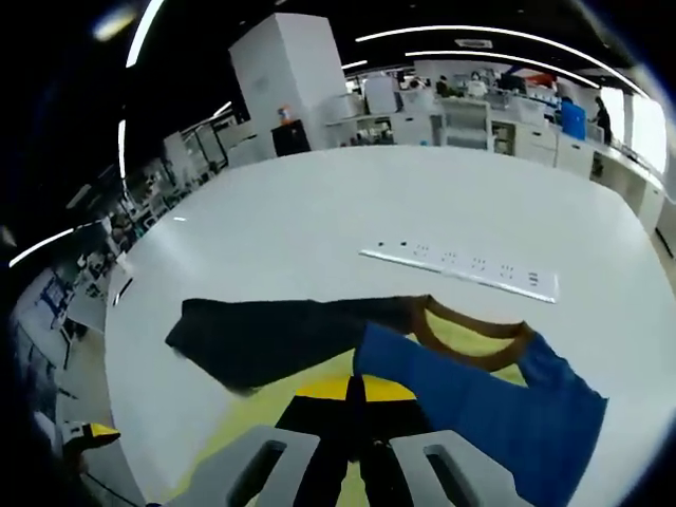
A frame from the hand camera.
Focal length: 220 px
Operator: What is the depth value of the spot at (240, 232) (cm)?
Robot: 48.8 centimetres
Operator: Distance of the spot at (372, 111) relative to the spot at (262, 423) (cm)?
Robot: 229.5 centimetres
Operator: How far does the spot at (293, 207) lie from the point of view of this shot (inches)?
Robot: 20.2 inches
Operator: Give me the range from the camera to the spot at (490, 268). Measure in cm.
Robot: 25.6 centimetres
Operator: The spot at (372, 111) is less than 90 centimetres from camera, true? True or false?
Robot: false
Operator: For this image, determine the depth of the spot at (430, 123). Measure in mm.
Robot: 1541 millimetres
